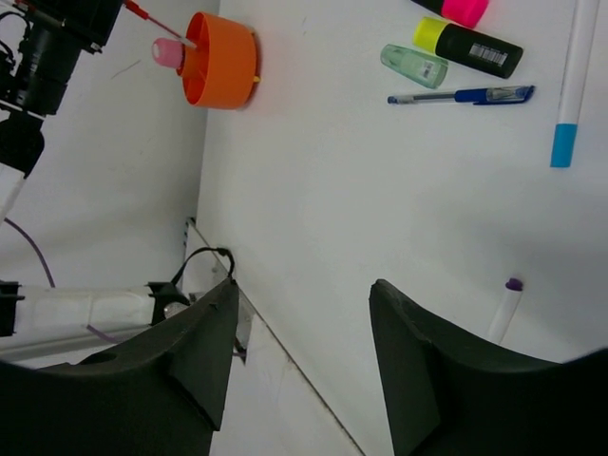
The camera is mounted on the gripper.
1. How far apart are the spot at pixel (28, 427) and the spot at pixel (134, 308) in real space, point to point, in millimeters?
657 millimeters.
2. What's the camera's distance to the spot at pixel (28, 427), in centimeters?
4.2 centimeters.
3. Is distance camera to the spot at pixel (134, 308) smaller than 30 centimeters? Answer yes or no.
No.
